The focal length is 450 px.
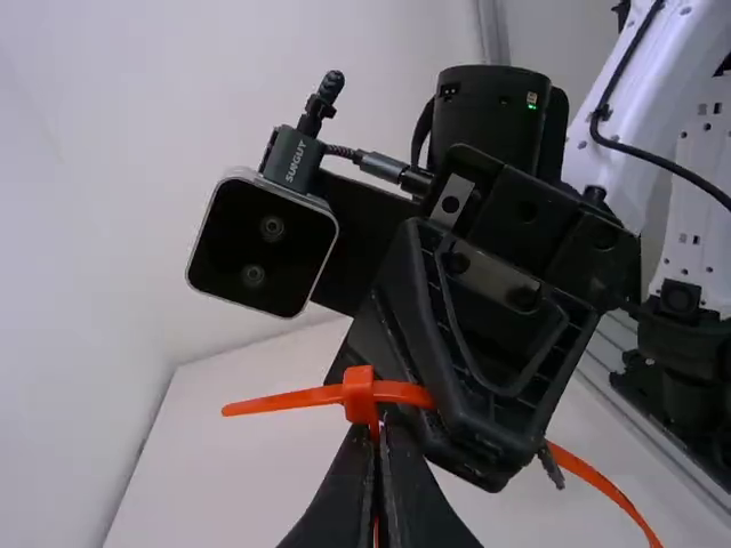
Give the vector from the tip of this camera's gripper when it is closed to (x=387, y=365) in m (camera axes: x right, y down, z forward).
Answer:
(0.002, -0.014, 0.010)

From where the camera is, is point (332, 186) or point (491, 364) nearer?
point (491, 364)

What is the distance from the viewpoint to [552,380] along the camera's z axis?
0.096m

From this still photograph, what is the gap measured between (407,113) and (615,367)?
56.6cm

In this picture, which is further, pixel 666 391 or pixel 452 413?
pixel 666 391

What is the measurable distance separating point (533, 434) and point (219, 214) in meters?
0.110

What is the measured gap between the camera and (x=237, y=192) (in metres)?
0.139

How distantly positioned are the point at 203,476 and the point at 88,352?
270mm

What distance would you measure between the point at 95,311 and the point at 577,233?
81.7 centimetres

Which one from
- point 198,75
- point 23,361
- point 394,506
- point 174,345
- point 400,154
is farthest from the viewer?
point 174,345

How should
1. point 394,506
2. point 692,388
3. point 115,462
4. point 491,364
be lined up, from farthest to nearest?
point 115,462, point 692,388, point 491,364, point 394,506

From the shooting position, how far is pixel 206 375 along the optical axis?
906 mm

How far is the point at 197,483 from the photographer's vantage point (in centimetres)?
62.7

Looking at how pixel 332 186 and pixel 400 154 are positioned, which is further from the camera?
pixel 400 154

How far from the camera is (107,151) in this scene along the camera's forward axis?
776 mm

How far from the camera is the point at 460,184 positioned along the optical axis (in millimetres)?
150

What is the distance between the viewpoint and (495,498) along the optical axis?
0.493m

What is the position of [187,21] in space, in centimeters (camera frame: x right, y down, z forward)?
(-30.7, -42.2, 72.4)

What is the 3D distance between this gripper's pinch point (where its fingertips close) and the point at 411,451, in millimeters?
21

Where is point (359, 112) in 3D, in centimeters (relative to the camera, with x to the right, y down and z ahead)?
(-3.0, -31.0, 83.2)

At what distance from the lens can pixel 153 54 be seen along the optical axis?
733 millimetres

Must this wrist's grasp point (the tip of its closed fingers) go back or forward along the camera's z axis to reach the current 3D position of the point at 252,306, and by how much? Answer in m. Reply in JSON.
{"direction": "forward", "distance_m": 0.057}

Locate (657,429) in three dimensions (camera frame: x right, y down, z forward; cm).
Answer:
(31.3, 16.8, 49.0)

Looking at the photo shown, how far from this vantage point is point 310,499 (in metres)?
0.555

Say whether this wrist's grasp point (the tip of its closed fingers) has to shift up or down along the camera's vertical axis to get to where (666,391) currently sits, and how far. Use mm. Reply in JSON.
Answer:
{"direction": "down", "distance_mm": 83}

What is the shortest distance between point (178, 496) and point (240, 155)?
569 millimetres
